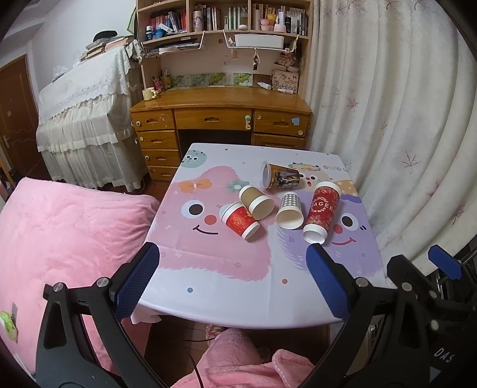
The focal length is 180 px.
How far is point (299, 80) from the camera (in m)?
1.23
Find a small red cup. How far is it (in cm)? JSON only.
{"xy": [235, 216], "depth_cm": 45.0}
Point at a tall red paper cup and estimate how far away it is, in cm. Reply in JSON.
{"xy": [325, 201], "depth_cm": 46.1}
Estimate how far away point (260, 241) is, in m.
0.47
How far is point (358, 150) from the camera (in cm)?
59.3
